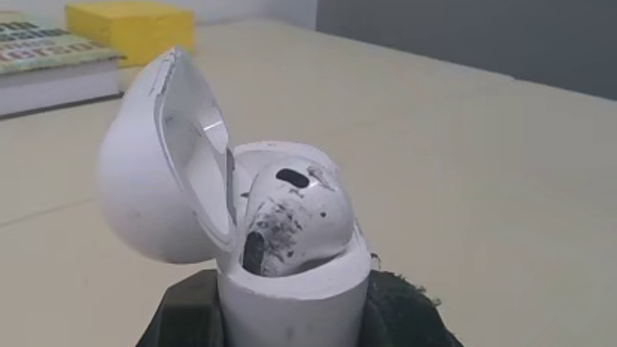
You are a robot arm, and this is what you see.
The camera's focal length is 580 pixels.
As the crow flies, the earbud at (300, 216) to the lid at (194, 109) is two centimetres.
